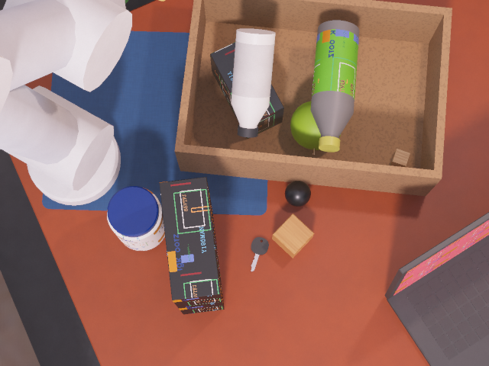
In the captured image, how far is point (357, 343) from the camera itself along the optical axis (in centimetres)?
138.5

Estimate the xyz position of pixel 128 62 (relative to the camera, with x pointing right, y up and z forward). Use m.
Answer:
(-0.184, 0.192, 1.481)

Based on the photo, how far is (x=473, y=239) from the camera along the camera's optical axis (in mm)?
1324

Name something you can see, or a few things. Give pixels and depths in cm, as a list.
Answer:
- cube (399,158): 142.1 cm
- ball (297,193): 139.5 cm

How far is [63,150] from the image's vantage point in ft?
4.021

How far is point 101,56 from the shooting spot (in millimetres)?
1068

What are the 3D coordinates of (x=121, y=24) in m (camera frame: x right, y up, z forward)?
(-0.142, 0.184, 1.076)

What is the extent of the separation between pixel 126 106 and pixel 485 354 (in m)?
0.663

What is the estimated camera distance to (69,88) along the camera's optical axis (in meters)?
1.472

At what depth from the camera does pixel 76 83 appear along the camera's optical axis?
1.070 meters

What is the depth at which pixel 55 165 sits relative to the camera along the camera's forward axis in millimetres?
1267

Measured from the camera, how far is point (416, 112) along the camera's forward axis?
1459mm

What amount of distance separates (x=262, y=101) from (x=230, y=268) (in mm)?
263

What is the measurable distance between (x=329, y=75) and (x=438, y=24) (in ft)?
0.676

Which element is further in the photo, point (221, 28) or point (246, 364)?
point (221, 28)

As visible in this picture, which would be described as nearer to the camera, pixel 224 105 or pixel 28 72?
pixel 28 72

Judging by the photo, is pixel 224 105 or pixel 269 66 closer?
pixel 269 66

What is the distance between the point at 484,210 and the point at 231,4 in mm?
499
